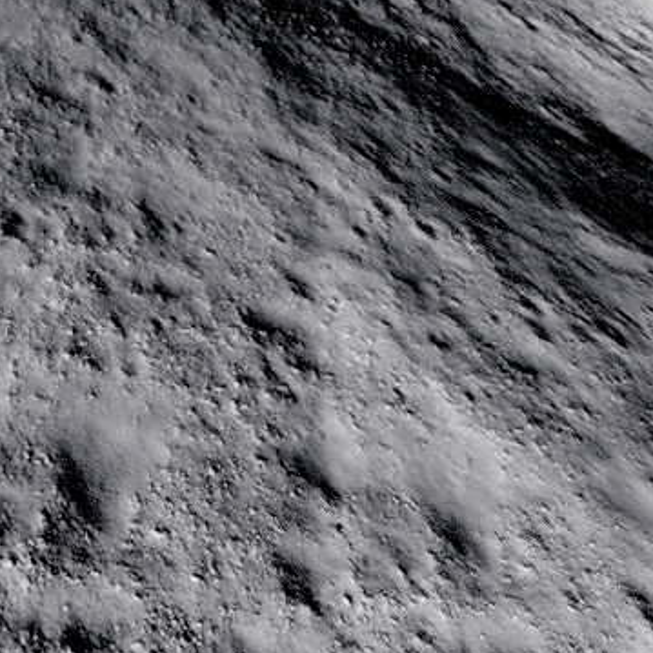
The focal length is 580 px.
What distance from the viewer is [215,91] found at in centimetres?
1158

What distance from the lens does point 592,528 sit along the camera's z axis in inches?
301

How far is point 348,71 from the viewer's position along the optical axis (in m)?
14.3

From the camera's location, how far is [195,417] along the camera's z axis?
7.12 metres

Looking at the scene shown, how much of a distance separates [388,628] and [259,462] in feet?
7.05

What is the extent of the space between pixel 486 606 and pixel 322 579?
182cm

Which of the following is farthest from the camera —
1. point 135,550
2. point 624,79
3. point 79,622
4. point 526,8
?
point 526,8

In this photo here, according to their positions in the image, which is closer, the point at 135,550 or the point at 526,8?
the point at 135,550

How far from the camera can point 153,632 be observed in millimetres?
5743

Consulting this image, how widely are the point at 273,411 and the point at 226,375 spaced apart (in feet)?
2.52

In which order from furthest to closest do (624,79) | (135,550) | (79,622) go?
(624,79)
(135,550)
(79,622)

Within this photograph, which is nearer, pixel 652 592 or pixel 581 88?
pixel 652 592

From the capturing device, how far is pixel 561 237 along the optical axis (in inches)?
479

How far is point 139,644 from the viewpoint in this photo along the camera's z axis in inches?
223

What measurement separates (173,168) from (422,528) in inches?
267

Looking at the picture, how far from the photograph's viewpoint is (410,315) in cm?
926

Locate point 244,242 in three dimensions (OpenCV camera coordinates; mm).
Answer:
(-1314, -1381, 9181)

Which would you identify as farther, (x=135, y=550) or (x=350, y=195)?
(x=350, y=195)

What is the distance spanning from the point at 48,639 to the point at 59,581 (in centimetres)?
46

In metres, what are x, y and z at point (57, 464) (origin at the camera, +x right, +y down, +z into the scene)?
(-2.84, 1.41, 6.32)

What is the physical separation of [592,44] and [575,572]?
2476 cm

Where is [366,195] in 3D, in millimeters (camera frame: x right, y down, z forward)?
(766, -2580, 11019)

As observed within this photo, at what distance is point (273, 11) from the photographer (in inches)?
594
